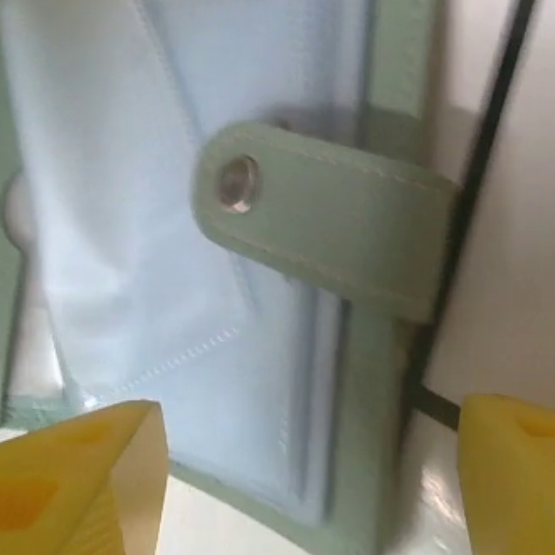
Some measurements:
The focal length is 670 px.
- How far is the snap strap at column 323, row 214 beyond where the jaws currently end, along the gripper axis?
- 2.4 centimetres.
